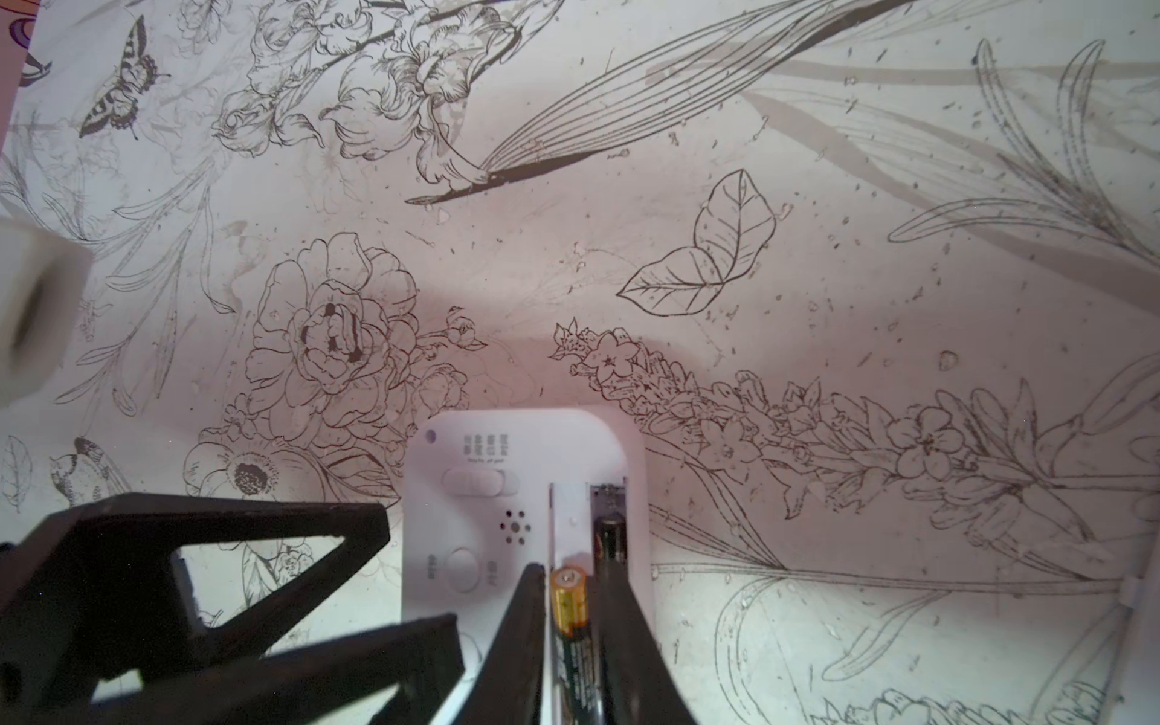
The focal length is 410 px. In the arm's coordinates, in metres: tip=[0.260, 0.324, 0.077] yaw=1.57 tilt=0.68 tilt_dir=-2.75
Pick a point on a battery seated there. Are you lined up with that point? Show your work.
Battery seated there: pixel (609, 536)
Where the gripper would land if it went straight down: (594, 560)
Gap right in the picture ≈ 0.004 m
Gap up in the picture ≈ 0.005 m
Picture right, in the arm's axes = (cos(yaw), sin(yaw)) = (cos(1.57), sin(1.57)) = (0.001, 1.000)
Picture up, in the arm's axes = (-sin(yaw), cos(yaw)) = (-1.000, 0.001)
Move = gap right · picture right + gap up · picture up = 0.004 · (0.001, 1.000) + 0.005 · (-1.000, 0.001) = (-0.005, 0.004) m
Goal = tip + move = (0.260, 0.324) + (-0.005, 0.004) = (0.255, 0.328) m
Distance to move = √((-0.005)² + 0.004²) = 0.006 m
Lined up (within 0.02 m)? 0.006 < 0.02, so yes
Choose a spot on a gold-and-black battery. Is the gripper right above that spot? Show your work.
Gold-and-black battery: pixel (568, 620)
Where the gripper would land if it went straight down: (594, 560)
Gap right in the picture ≈ -0.008 m
Gap up in the picture ≈ -0.016 m
Picture right, in the arm's axes = (cos(yaw), sin(yaw)) = (cos(1.57), sin(1.57)) = (0.001, 1.000)
Picture up, in the arm's axes = (-sin(yaw), cos(yaw)) = (-1.000, 0.001)
Move = gap right · picture right + gap up · picture up = -0.008 · (0.001, 1.000) + (-0.016) · (-1.000, 0.001) = (0.016, -0.008) m
Goal = tip + move = (0.260, 0.324) + (0.016, -0.008) = (0.276, 0.316) m
Distance to move = √(0.016² + (-0.008)²) = 0.018 m
Lined up (within 0.02 m)? 0.018 < 0.02, so yes
